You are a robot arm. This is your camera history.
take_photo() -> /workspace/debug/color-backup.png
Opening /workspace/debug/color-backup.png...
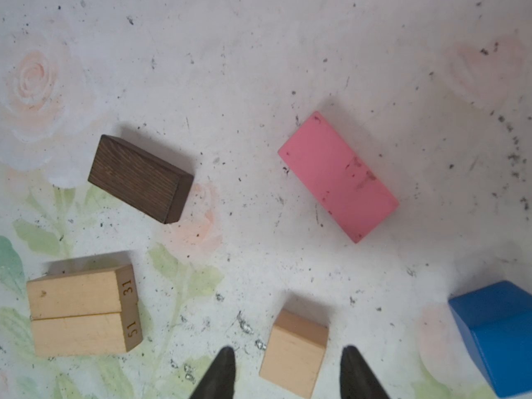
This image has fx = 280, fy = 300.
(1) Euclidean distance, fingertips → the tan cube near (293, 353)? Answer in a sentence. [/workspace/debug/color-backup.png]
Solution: It measures 0.054 m.
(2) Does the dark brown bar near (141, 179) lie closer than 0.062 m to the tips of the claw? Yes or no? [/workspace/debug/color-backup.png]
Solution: No
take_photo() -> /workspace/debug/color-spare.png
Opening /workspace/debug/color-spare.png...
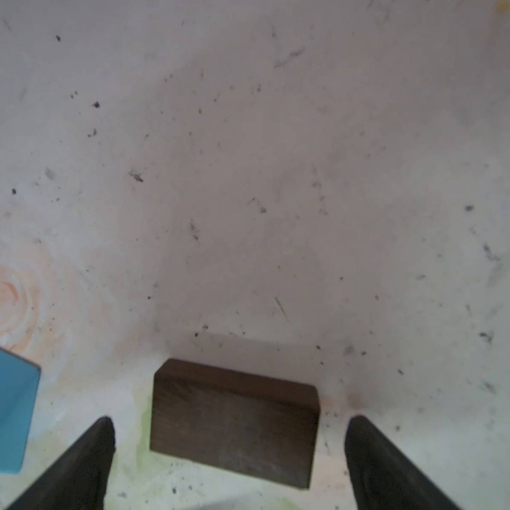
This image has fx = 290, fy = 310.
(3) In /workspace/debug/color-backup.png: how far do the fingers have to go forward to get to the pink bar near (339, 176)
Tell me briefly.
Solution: Estimated 0.067 m.
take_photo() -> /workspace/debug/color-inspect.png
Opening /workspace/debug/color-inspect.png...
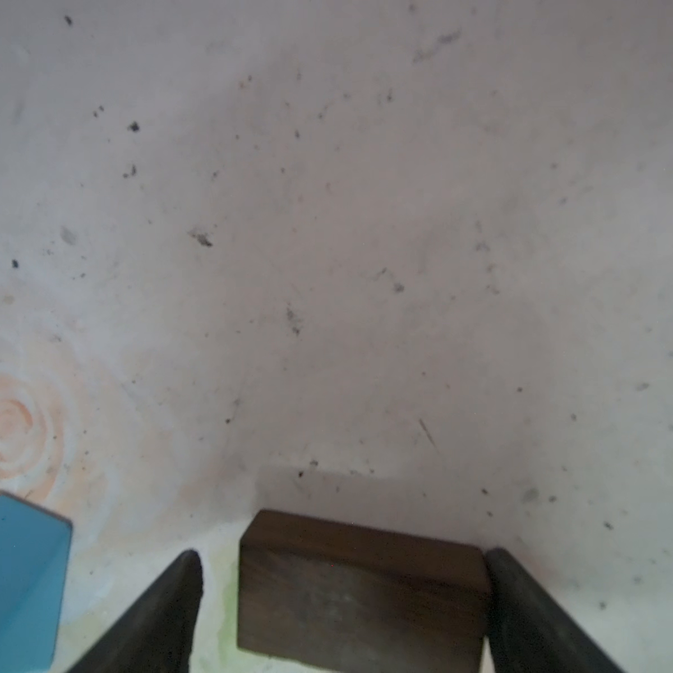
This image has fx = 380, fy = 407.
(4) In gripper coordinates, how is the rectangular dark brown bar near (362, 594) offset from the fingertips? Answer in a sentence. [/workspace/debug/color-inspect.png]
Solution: It needs 0.006 m to the right, 0.001 m down and 0.005 m back.
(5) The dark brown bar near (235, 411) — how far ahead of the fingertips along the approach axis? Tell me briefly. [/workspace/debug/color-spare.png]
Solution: Something like 0.008 m.
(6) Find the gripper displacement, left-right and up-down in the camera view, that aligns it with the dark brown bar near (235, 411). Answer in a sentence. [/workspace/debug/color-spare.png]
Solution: Move 0.003 m to the right and 0.000 m up.
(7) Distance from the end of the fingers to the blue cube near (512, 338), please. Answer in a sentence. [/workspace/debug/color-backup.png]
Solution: The blue cube near (512, 338) is 0.094 m away.
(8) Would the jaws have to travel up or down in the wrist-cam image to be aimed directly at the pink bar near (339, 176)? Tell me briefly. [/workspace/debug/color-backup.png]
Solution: In the picture, up.
